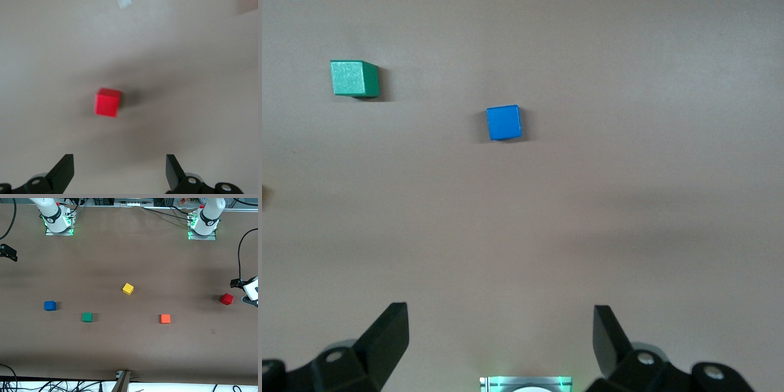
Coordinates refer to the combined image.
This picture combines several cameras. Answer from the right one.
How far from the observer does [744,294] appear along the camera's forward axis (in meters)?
0.633

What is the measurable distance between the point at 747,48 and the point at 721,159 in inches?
7.30

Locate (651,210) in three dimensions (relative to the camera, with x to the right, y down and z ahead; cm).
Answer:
(23.5, 2.6, 58.7)

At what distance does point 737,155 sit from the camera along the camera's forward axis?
56.4 cm

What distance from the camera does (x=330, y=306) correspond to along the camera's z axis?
0.622m

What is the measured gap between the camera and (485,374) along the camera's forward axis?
0.668 meters

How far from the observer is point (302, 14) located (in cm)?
49.7

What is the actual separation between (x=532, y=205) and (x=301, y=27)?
1.560ft

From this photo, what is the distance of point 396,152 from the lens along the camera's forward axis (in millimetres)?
552

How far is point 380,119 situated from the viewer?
538 millimetres

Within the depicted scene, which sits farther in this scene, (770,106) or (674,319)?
(674,319)

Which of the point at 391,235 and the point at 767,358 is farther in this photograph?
the point at 767,358

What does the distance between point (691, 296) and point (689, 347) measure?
0.123 meters

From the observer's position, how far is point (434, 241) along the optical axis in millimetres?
594

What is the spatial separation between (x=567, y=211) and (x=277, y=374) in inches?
20.26

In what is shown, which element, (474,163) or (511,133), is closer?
(511,133)

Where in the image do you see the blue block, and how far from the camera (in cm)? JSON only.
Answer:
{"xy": [502, 123], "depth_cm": 49.8}

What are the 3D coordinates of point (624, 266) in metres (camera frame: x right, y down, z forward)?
(0.194, 0.135, 0.613)
